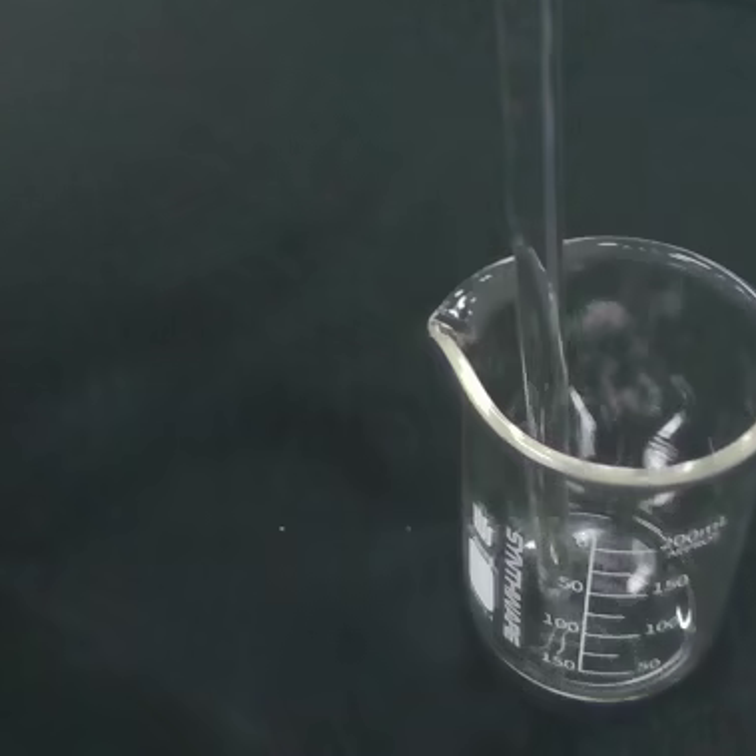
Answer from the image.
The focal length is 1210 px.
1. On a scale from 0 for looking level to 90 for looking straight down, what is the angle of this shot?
50 deg.
